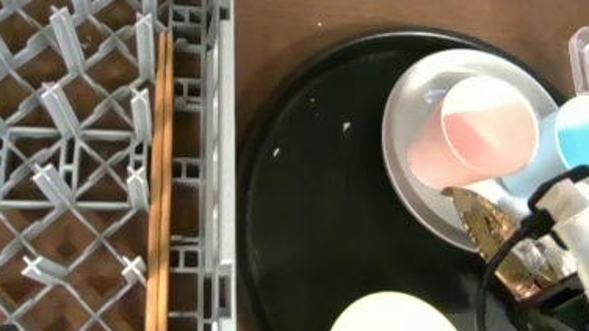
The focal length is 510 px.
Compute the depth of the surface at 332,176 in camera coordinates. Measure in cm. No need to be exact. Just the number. 43
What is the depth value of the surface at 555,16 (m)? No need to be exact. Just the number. 0.54
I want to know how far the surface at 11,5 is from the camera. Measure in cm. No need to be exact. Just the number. 39
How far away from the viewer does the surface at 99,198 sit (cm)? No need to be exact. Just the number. 37
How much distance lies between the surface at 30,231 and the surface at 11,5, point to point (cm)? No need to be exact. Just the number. 18
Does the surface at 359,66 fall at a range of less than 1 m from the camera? Yes.
